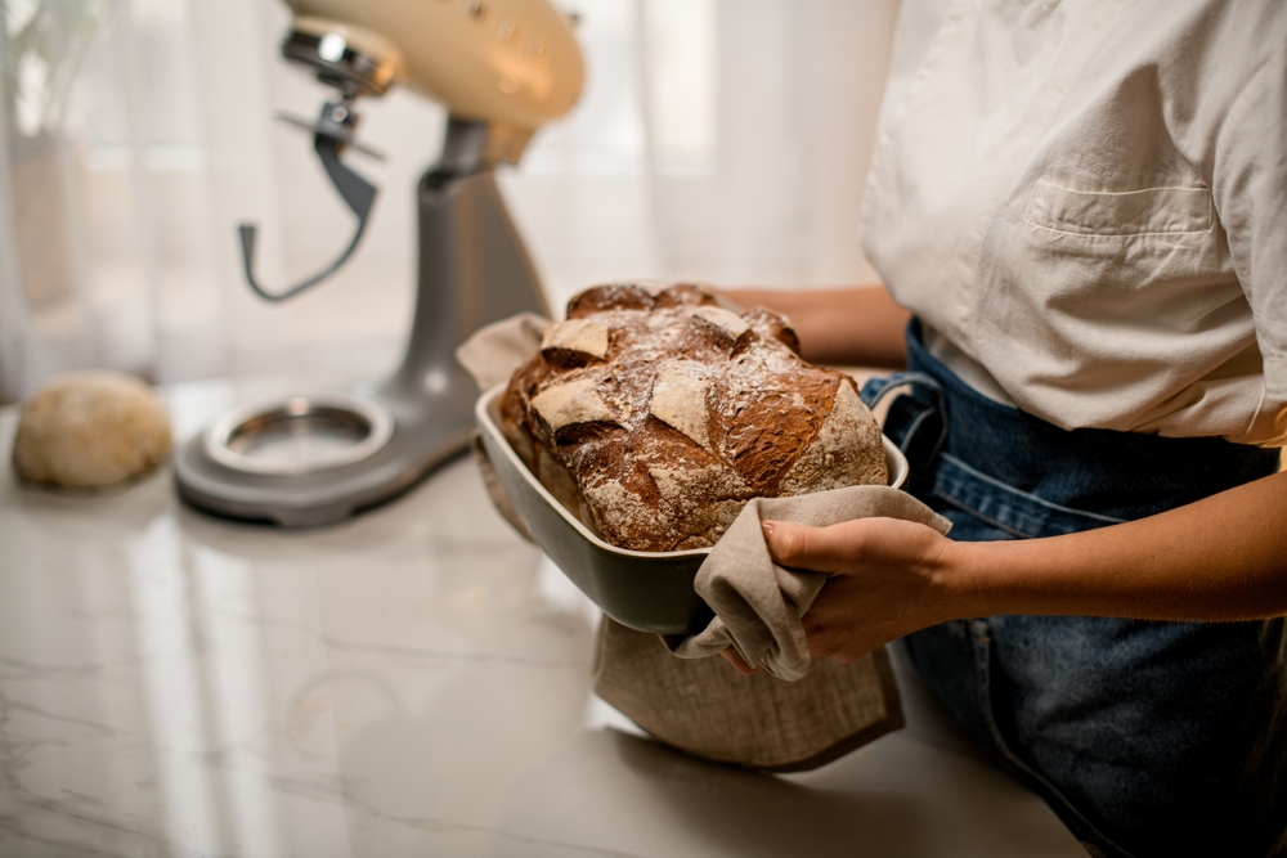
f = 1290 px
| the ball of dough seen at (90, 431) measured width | 0.13 meters |
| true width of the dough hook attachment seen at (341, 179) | 0.10 meters |
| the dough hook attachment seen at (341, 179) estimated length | 0.16 meters |
